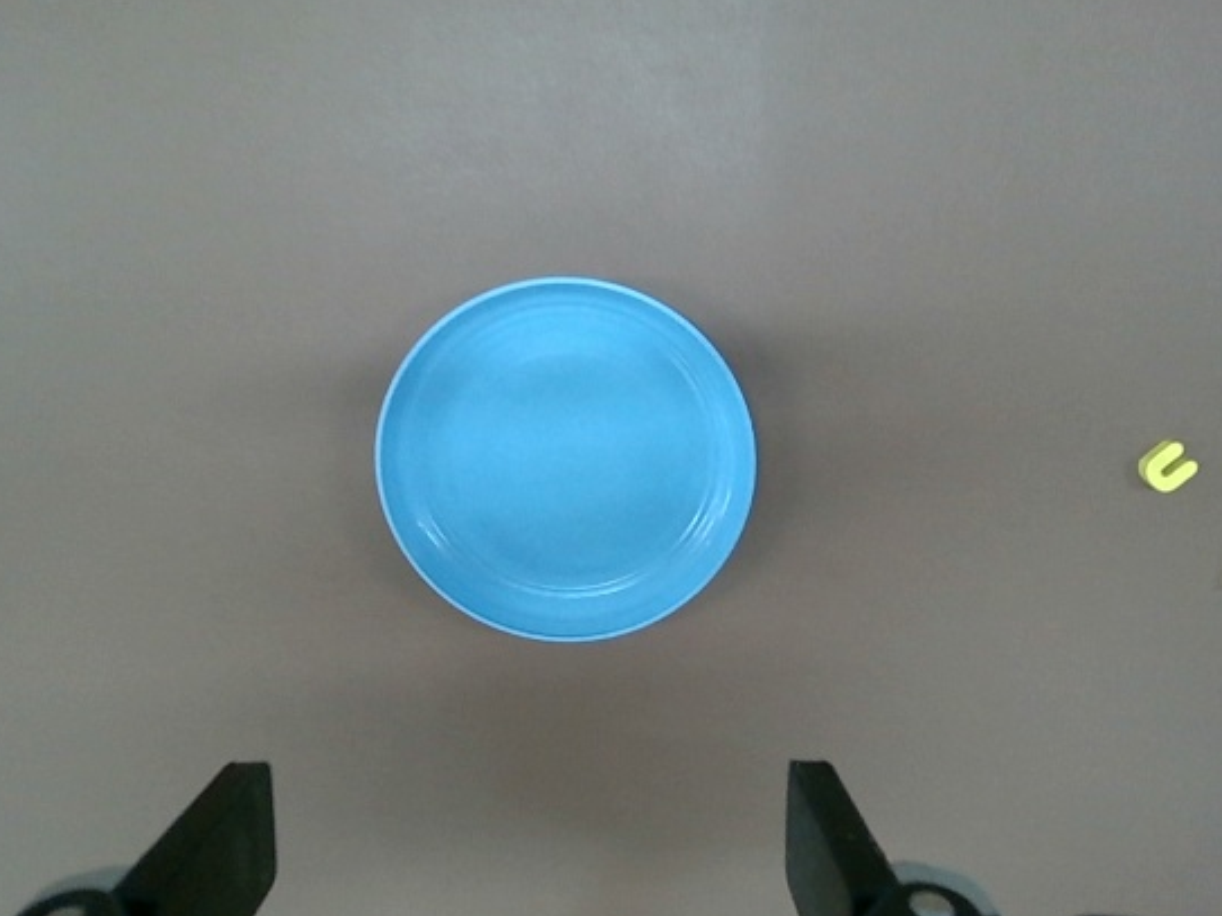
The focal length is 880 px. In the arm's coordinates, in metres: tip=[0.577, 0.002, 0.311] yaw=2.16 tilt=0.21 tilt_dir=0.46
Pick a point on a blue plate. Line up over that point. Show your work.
Blue plate: at (568, 442)
Spot straight below the gripper: (582, 394)
Error right in the image ≈ -0.009 m
Error up in the image ≈ -0.026 m
Image right, in the arm's axes = (cos(yaw), sin(yaw)) = (cos(2.16), sin(2.16)) = (-0.556, 0.831)
Image up, in the arm's axes = (-sin(yaw), cos(yaw)) = (-0.831, -0.556)
Move = error right * image right + error up * image up = -0.009 * (-0.556, 0.831) + (-0.026) * (-0.831, -0.556) = (0.027, 0.007) m
Target = tip + move = (0.577, 0.002) + (0.027, 0.007) = (0.604, 0.009) m
Distance to move = sqrt(0.027^2 + 0.007^2) = 0.028 m
Lined up already (within 0.02 m)? 0.028 >= 0.02, so no
